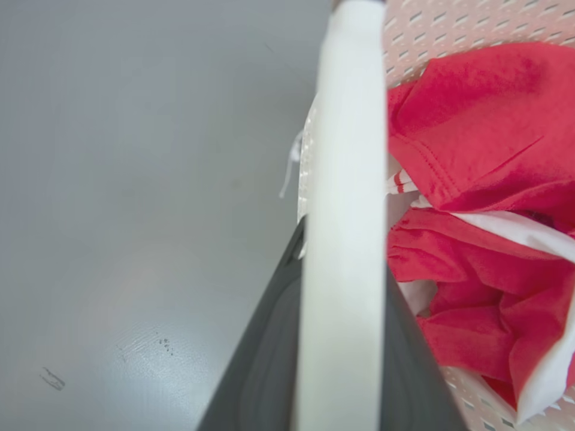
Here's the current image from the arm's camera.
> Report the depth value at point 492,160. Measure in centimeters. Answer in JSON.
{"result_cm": 12.1}
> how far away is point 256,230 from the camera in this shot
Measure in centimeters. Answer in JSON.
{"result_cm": 24.1}
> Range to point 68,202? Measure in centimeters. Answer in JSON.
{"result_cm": 26.8}
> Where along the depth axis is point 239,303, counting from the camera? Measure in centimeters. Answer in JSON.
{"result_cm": 26.2}
